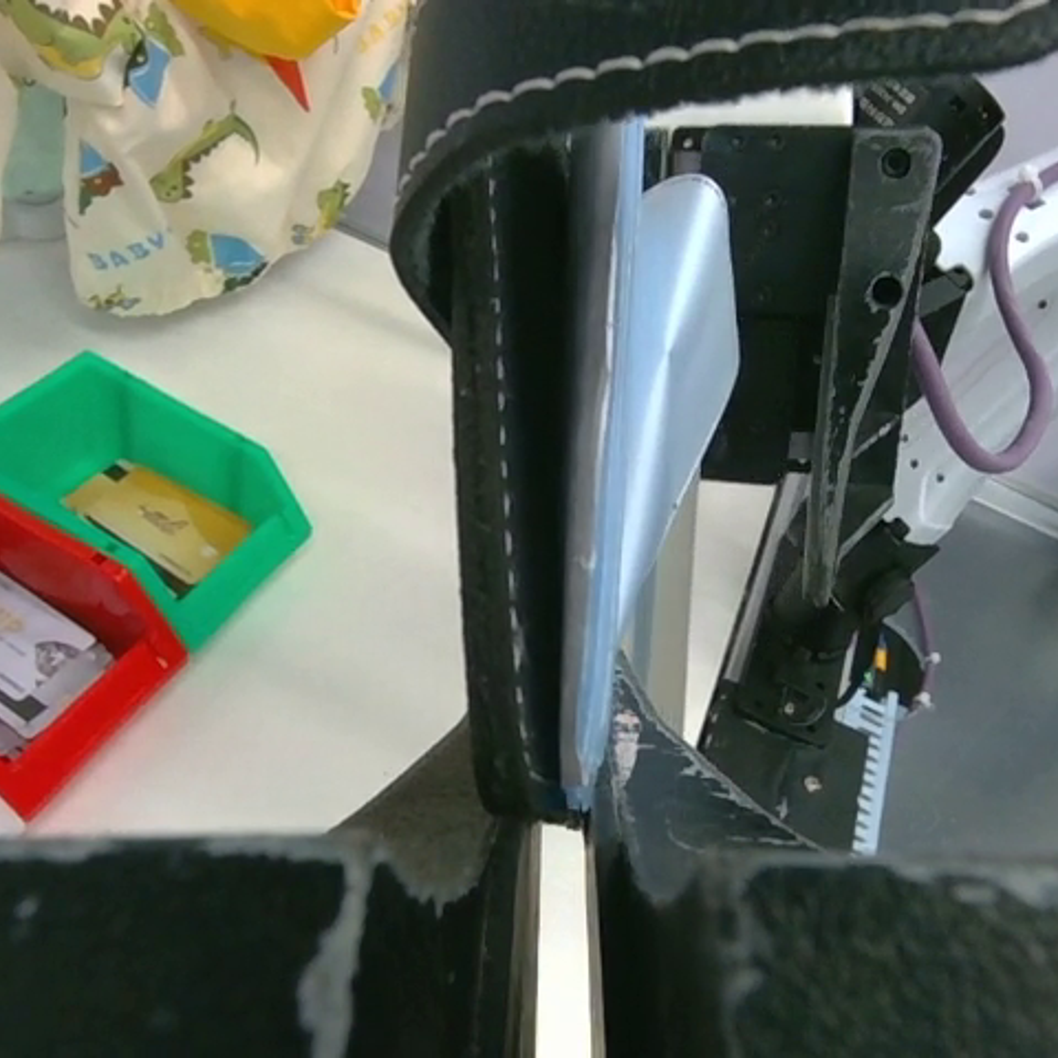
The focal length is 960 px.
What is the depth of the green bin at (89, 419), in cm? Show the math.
Physical span: about 18.2 cm
Edge pixels: (22, 392), (266, 578)
Span in the image = sqrt((266 - 22)^2 + (578 - 392)^2) = 307 px
Depth = focal length * physical span / span in the image = 960 * 18.2 / 307 = 56.9 cm
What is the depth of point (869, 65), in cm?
6.0
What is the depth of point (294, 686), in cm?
58.2
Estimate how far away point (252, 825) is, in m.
0.521
